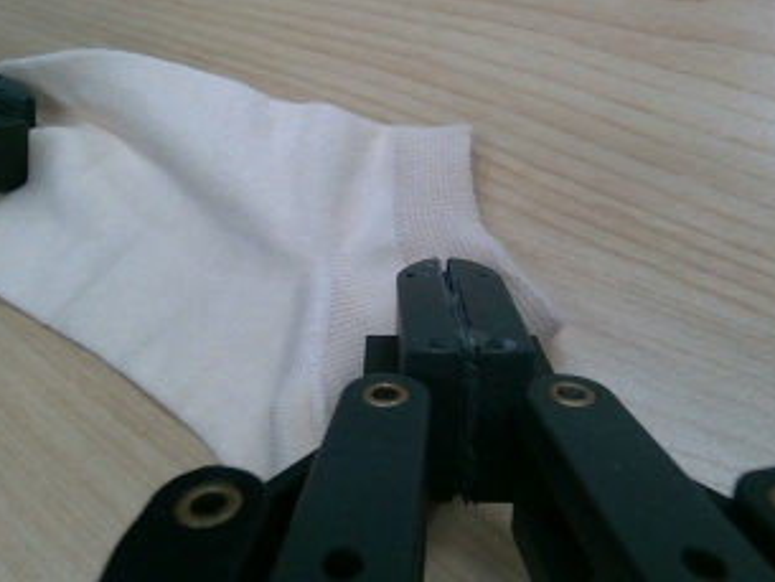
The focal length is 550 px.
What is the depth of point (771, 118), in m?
0.123
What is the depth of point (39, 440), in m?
0.121
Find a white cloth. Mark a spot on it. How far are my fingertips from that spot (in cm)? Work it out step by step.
Where the fingertips would meet: at (444, 308), depth ≈ 11.2 cm
White cloth: at (224, 212), depth ≈ 13.4 cm
Ahead = object depth - fingertip depth = 13.4 - 11.2 = 2.2 cm
Right of the fingertips ≈ -5.1 cm
Down from the fingertips ≈ -2.2 cm
Total distance = √(ahead² + right² + down²) = √(2.2² + (-5.1)² + (-2.2)²) = 6.0 cm
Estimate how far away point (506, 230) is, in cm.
12.4
